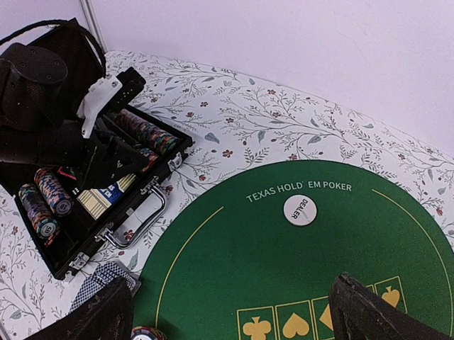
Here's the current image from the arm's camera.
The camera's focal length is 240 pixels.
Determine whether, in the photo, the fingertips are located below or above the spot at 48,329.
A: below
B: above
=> B
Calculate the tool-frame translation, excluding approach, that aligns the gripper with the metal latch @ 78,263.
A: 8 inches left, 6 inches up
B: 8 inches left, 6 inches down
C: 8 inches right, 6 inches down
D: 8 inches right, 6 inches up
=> B
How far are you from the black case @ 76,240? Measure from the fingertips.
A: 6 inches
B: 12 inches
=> B
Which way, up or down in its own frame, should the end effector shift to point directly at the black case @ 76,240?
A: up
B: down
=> B
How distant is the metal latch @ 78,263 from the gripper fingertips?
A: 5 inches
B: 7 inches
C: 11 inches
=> C
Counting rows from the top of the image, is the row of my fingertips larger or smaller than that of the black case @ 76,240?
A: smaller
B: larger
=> B
